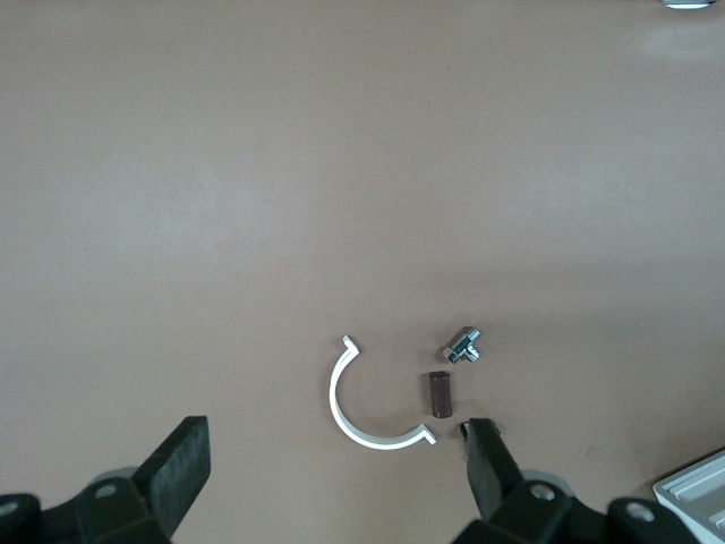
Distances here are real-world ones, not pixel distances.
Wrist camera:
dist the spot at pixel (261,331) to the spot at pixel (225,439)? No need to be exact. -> I'd say 168mm.
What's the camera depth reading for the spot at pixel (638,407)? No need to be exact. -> Maybe 663mm.
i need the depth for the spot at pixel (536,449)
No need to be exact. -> Maybe 660mm.
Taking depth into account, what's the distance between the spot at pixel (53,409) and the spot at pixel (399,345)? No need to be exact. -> ~504mm
